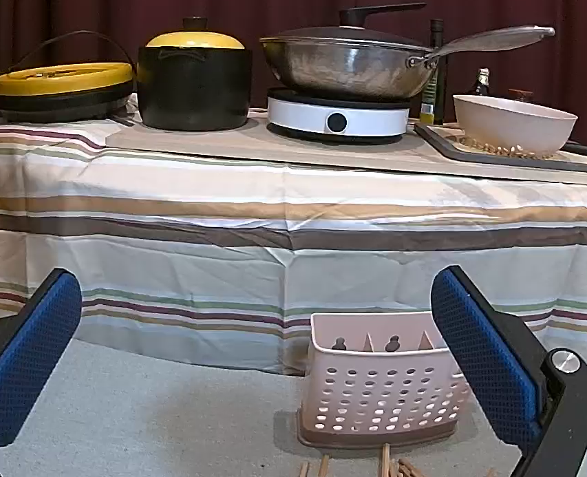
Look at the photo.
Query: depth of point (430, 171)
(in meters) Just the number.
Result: 0.597
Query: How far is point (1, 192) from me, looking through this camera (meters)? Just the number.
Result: 0.605
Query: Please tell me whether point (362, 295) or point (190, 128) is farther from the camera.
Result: point (190, 128)
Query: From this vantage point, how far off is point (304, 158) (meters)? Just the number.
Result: 0.604
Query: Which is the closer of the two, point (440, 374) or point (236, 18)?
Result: point (440, 374)
